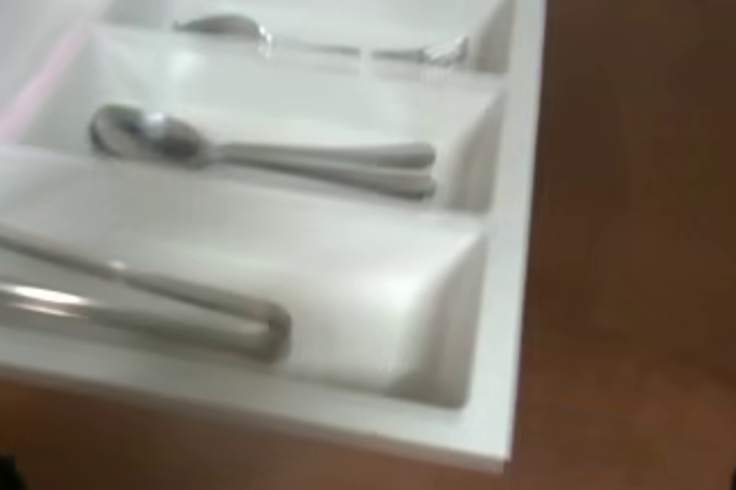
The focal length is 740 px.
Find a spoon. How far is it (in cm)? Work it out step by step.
Location: (134, 134)
Edge pixels: (90, 129), (426, 172)
Apparent span = √((426 − 90)² + (172 − 129)²) = 339 px
True span ≈ 18.8 cm
Depth = focal length × true span / apparent span = 740 × 18.8 / 339 = 41.0 cm
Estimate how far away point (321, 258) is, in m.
0.368
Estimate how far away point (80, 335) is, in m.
0.347
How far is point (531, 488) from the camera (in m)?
0.313
